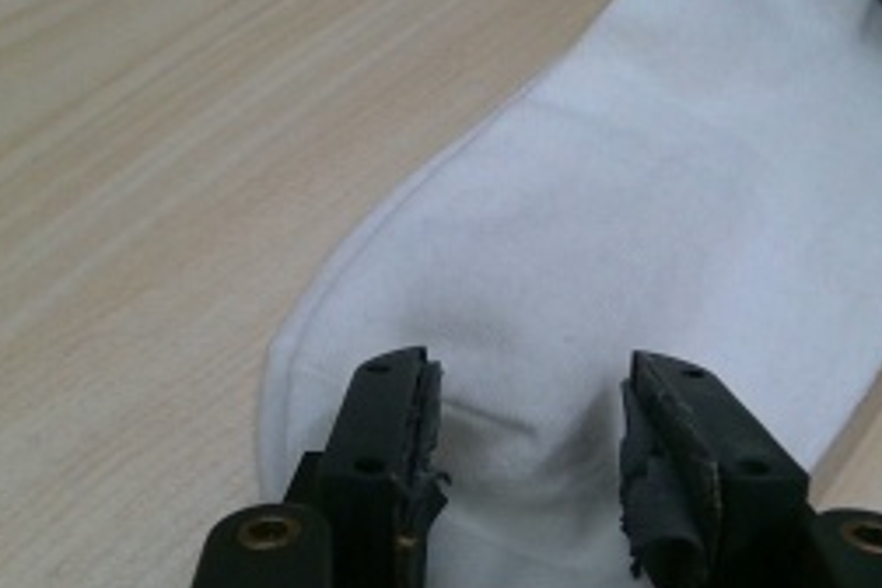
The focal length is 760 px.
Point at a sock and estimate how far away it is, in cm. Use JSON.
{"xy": [708, 204], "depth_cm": 12.9}
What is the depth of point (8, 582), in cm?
10.7
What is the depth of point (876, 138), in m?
0.143
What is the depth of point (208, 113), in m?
0.150
